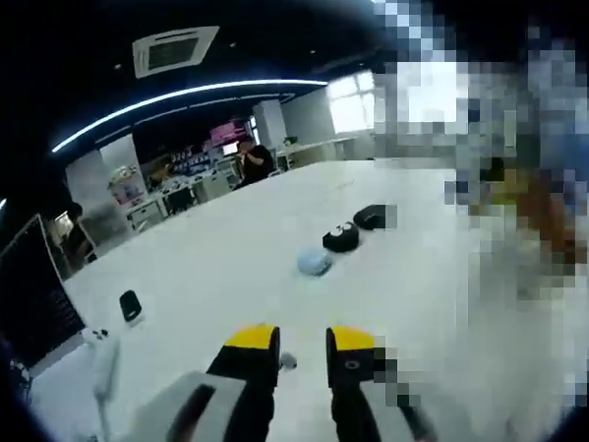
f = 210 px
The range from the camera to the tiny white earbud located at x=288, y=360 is 17.8 centimeters.
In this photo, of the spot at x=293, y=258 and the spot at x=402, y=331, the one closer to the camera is the spot at x=402, y=331.
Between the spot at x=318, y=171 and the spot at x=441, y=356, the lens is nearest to the spot at x=441, y=356.
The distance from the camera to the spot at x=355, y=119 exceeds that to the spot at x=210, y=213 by 375.4 centimeters.
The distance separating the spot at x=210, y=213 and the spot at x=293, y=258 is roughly 56.5 centimeters.
